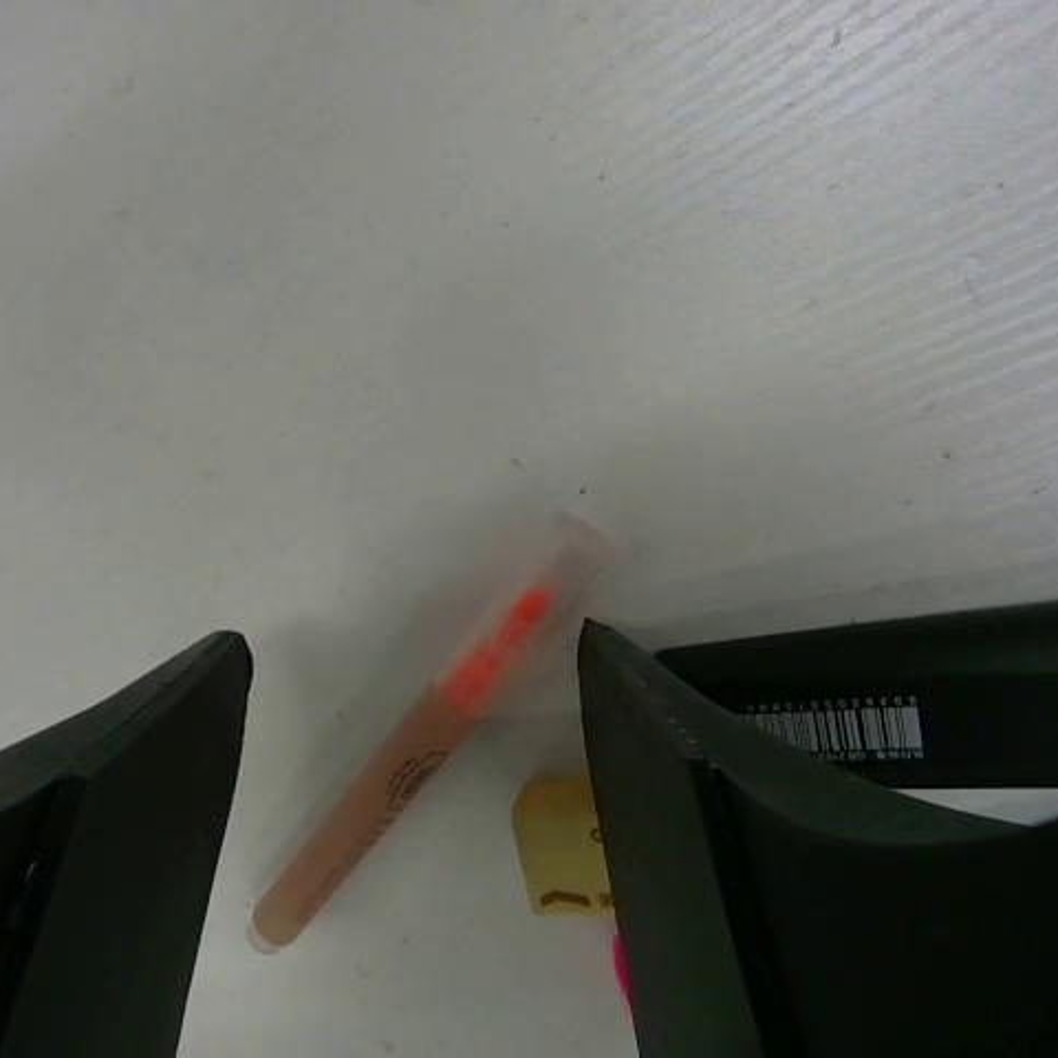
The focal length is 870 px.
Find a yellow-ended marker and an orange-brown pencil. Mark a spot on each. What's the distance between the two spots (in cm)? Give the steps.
Yellow-ended marker: at (560, 847), depth ≈ 15.2 cm
Orange-brown pencil: at (428, 761), depth ≈ 16.6 cm
Offset in the image plane ≈ 2.6 cm
Depth offset = 16.6 - 15.2 = 1.4 cm
Distance = √(offset in the image plane² + depth offset²) = √(2.6² + 1.4²) = 3.0 cm
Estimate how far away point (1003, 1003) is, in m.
0.040
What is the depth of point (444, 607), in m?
0.160
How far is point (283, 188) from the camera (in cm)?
15.0
